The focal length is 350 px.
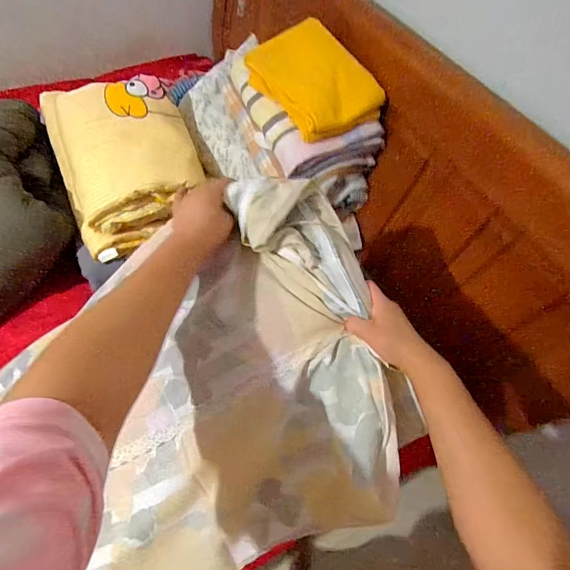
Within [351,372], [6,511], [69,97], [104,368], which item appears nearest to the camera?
[6,511]

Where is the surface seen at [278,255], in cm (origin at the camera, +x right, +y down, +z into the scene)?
(-0.8, -3.9, 46.4)

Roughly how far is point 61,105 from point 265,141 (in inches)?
19.59

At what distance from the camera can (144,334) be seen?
34.9 centimetres

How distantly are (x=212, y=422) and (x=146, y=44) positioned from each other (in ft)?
7.658

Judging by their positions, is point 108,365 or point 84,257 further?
point 84,257

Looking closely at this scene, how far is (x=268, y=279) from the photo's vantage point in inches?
18.33

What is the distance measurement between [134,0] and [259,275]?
2223 millimetres

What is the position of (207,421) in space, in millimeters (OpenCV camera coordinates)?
(-97, 172, 439)

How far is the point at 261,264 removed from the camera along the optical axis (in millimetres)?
467

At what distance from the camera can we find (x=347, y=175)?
2.827ft

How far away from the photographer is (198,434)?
440 millimetres

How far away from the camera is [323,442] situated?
446 mm

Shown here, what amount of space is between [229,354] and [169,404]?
10.5cm

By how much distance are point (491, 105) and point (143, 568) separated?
36.63 inches

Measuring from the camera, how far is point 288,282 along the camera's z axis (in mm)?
463

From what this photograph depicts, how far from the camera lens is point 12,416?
0.772 feet

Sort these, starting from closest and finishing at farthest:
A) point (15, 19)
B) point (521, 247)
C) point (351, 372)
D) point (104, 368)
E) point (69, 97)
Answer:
1. point (104, 368)
2. point (351, 372)
3. point (521, 247)
4. point (69, 97)
5. point (15, 19)

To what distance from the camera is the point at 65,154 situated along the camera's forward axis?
83.5cm

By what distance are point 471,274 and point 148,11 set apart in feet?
7.340

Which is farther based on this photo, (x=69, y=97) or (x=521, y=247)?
(x=69, y=97)

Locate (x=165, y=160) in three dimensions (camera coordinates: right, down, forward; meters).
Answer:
(-0.283, -0.295, 0.829)

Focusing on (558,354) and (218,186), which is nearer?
(218,186)
